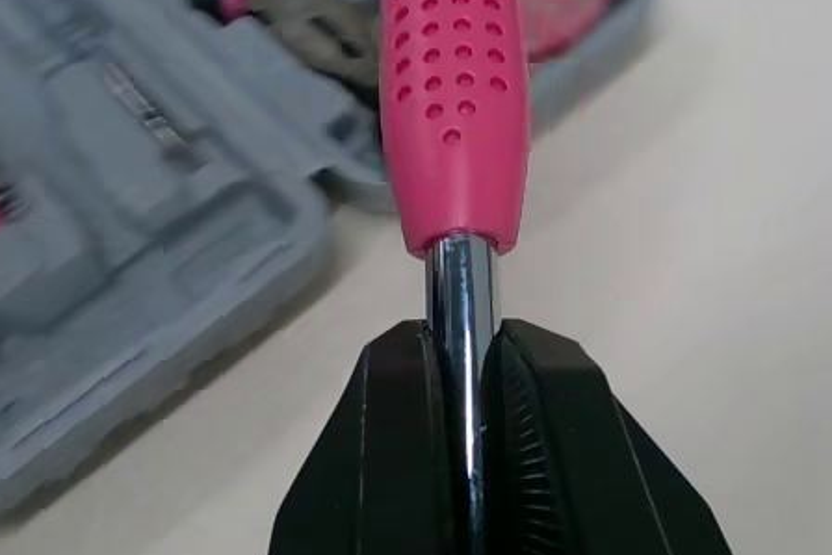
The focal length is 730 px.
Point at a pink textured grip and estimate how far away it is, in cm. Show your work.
Location: (452, 58)
Edge pixels: (381, 39), (520, 39)
Span in the image = 520 - 381 = 139 px
True span ≈ 2.1 cm
Depth = focal length · true span / span in the image = 730 · 2.1 / 139 = 11.0 cm
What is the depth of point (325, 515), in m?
0.064
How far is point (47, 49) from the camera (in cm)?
22.8
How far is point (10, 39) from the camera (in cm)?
23.3
